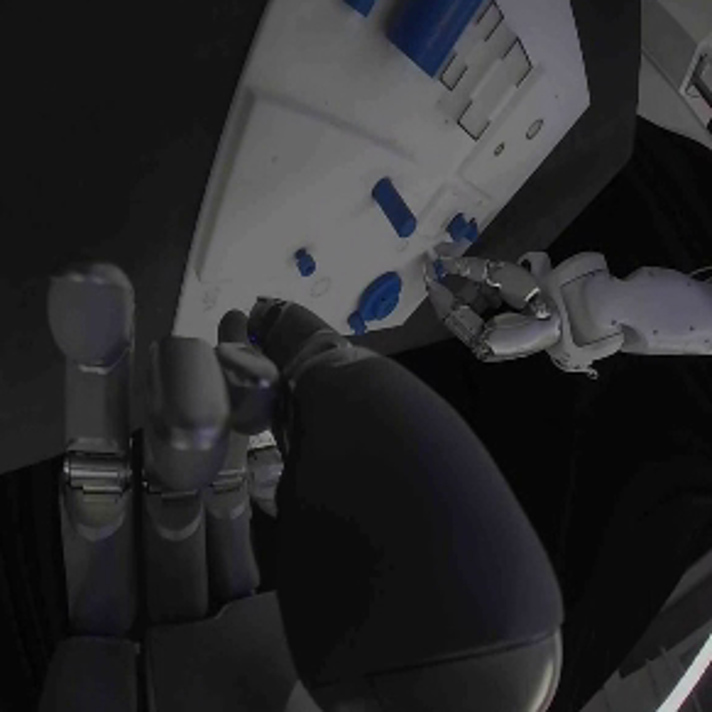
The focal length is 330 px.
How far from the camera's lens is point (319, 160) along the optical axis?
0.614ft

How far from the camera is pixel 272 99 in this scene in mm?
142

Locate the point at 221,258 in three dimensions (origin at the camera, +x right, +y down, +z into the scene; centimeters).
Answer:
(-8.3, -5.1, 19.3)

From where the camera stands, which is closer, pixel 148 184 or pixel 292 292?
pixel 148 184

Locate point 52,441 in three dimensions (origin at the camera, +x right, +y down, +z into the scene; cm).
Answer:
(-27.9, 5.9, 21.6)

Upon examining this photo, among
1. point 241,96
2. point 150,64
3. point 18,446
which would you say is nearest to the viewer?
point 150,64

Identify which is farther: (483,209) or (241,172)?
(483,209)

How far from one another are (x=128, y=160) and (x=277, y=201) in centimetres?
8.9

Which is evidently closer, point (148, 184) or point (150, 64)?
point (150, 64)

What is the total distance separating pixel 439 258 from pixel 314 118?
25.9cm

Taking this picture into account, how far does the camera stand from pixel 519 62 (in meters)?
0.194

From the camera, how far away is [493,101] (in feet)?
0.719

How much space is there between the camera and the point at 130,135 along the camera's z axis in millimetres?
121

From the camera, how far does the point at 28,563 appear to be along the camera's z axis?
53.1 cm

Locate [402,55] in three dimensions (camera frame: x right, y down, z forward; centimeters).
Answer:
(3.2, -14.5, 17.0)

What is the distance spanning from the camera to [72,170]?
0.359 feet

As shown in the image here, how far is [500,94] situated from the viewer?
0.215 m

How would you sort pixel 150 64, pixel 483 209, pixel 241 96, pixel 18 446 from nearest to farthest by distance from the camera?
pixel 150 64 < pixel 241 96 < pixel 18 446 < pixel 483 209

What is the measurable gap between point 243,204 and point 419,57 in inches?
4.51

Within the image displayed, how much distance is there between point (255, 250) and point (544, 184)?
451 mm

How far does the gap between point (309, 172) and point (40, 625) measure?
1.123 metres

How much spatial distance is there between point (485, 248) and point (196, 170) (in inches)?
18.29

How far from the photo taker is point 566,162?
42.8cm
